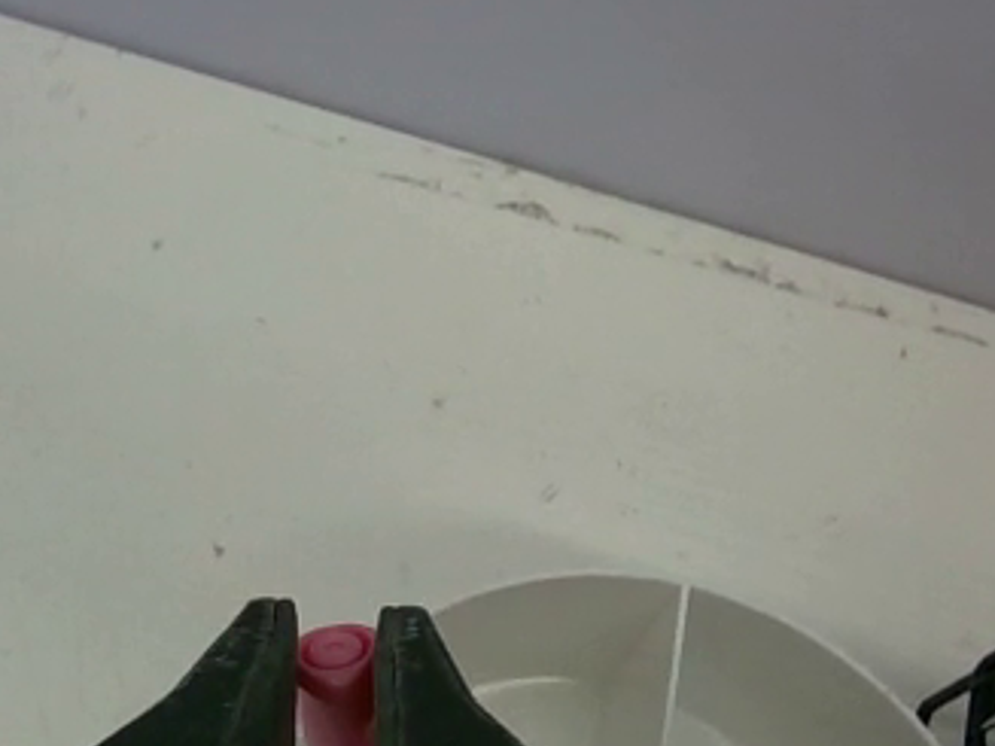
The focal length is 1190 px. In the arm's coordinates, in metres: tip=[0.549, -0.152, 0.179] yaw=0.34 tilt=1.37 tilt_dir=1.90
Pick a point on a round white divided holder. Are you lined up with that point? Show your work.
Round white divided holder: at (786, 647)
Going straight down, the gripper lands at: (335, 635)
Error right in the image ≈ 0.092 m
Error up in the image ≈ 0.029 m
Image right, in the arm's axes = (cos(yaw), sin(yaw)) = (cos(0.34), sin(0.34)) = (0.943, 0.333)
Image up, in the arm's axes = (-sin(yaw), cos(yaw)) = (-0.333, 0.943)
Move = error right × image right + error up × image up = 0.092 × (0.943, 0.333) + 0.029 × (-0.333, 0.943) = (0.077, 0.058) m
New position = tip + move = (0.549, -0.152) + (0.077, 0.058) = (0.626, -0.094) m
Length of the move = √(0.077² + 0.058²) = 0.096 m
Lined up (within 0.02 m)? 0.096 ≥ 0.02, so no
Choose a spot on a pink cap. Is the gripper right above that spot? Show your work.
Pink cap: at (339, 726)
Going straight down, the gripper lands at: (335, 635)
Error right in the image ≈ 0.001 m
Error up in the image ≈ -0.011 m
Image right, in the arm's axes = (cos(yaw), sin(yaw)) = (cos(0.34), sin(0.34)) = (0.943, 0.333)
Image up, in the arm's axes = (-sin(yaw), cos(yaw)) = (-0.333, 0.943)
Move = error right × image right + error up × image up = 0.001 × (0.943, 0.333) + (-0.011) × (-0.333, 0.943) = (0.005, -0.010) m
New position = tip + move = (0.549, -0.152) + (0.005, -0.010) = (0.554, -0.162) m
Length of the move = √(0.005² + (-0.010)²) = 0.011 m
Lined up (within 0.02 m)? 0.011 < 0.02, so yes
